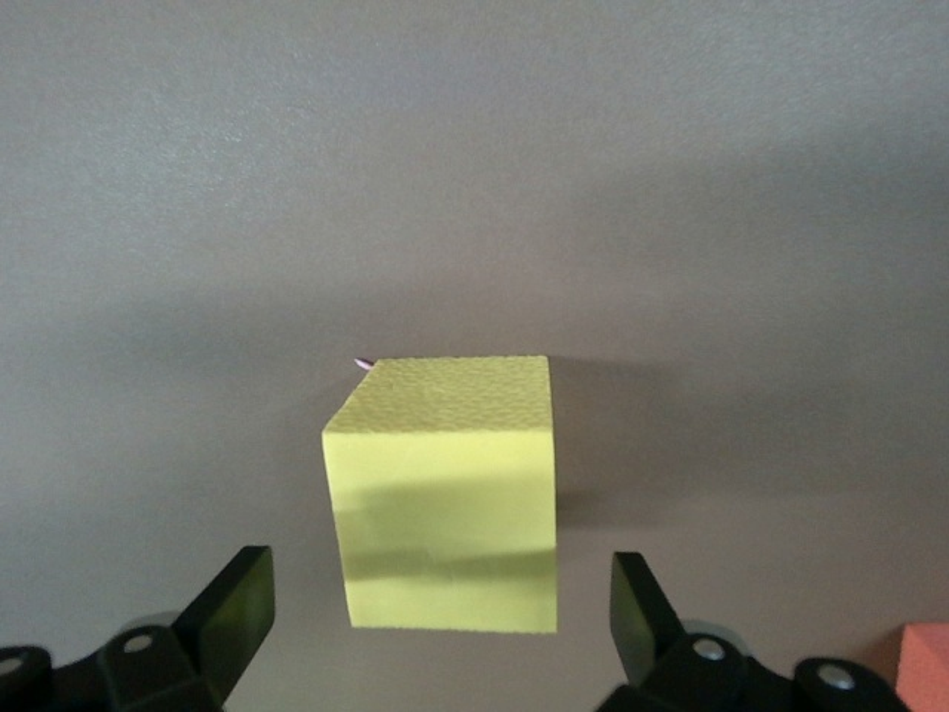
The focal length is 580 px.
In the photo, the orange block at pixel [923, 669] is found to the right of the gripper.
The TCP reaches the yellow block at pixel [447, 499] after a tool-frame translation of 0.002 m right, 0.029 m up and 0.015 m back.
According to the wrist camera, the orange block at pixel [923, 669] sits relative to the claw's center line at 0.053 m down.
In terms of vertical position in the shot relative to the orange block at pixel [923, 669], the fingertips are further up.
